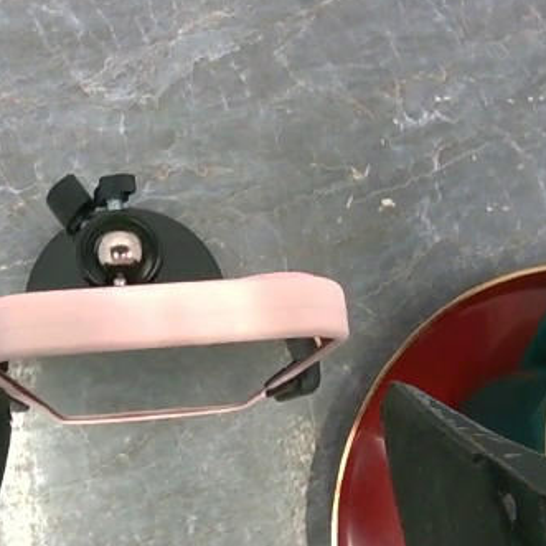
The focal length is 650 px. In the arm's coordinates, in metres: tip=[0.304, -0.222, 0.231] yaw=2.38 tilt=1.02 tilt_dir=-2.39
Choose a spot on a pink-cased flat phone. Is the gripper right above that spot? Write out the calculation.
Pink-cased flat phone: pixel (159, 314)
Where the gripper would land: (167, 410)
Offset right in the picture: about -0.009 m
Offset up in the picture: about 0.018 m
Picture right, in the arm's axes = (cos(yaw), sin(yaw)) = (cos(2.38), sin(2.38)) = (-0.724, 0.690)
Picture up, in the arm's axes = (-sin(yaw), cos(yaw)) = (-0.690, -0.724)
Move = offset right * picture right + offset up * picture up = -0.009 * (-0.724, 0.690) + 0.018 * (-0.690, -0.724) = (-0.006, -0.019) m
Goal = tip + move = (0.304, -0.222) + (-0.006, -0.019) = (0.298, -0.241) m
Length of the move = sqrt((-0.006)^2 + (-0.019)^2) = 0.01992 m
Lined up (within 0.02 m)? 0.01992 < 0.02, so yes
